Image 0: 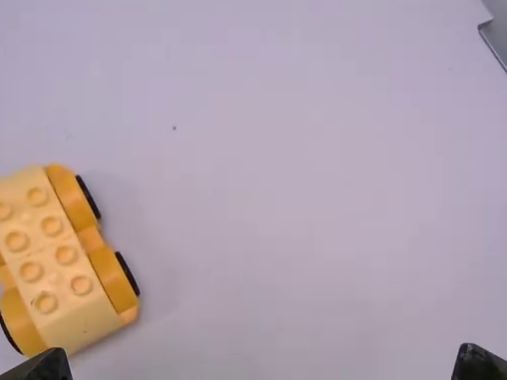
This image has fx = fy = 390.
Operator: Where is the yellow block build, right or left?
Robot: left
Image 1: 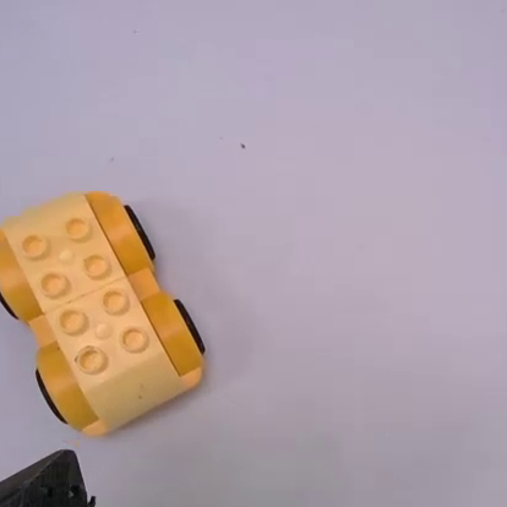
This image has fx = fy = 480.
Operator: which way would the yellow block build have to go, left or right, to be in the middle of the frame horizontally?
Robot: right
